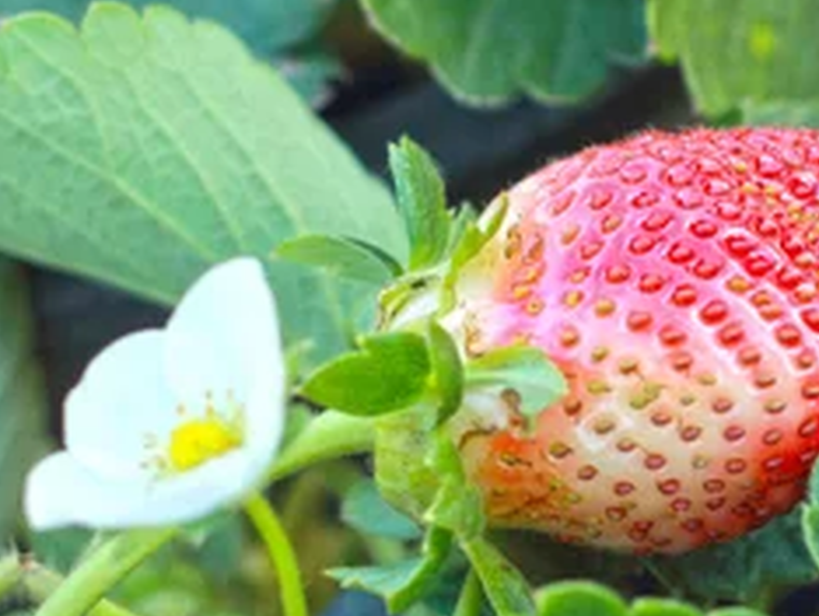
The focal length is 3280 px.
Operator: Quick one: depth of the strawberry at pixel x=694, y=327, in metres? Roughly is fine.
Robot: Looks like 0.25 metres.
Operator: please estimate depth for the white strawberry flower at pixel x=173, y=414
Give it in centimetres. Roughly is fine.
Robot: The white strawberry flower at pixel x=173, y=414 sits about 24 centimetres away.
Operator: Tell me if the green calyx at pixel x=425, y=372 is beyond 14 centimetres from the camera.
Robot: yep
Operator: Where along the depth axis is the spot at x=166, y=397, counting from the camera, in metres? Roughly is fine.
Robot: Approximately 0.25 metres.
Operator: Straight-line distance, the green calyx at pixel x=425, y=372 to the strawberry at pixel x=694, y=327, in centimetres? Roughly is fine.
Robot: Close to 2 centimetres.
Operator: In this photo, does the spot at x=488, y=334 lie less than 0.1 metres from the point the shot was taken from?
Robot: nope
